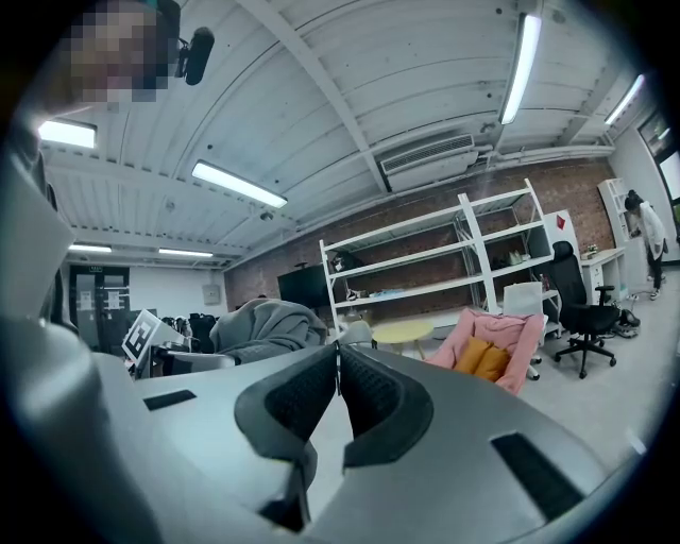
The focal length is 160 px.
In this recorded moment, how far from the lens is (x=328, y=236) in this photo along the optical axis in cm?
310.1

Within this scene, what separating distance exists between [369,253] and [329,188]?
4.248 ft

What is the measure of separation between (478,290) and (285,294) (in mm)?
3213

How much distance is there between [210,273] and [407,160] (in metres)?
6.320

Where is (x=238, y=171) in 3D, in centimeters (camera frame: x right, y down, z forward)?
(-130.1, -126.1, 166.2)

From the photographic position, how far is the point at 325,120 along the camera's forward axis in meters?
1.296

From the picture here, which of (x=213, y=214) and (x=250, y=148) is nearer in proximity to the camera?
(x=250, y=148)

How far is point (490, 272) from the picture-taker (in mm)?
1387

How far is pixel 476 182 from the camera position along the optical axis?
191.5 centimetres

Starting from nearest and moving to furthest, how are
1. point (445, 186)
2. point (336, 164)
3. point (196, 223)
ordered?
point (336, 164), point (445, 186), point (196, 223)

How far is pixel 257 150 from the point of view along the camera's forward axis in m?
1.455

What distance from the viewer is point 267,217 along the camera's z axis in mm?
2232

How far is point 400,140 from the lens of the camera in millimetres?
1581

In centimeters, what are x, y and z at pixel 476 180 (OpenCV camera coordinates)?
(218.8, -144.7, 191.3)

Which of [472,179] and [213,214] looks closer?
[472,179]

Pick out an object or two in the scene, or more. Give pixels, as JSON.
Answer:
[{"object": "cloth", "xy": [260, 324]}]

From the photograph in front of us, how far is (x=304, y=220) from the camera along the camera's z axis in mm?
3383

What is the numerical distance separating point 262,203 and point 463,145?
10.186 ft
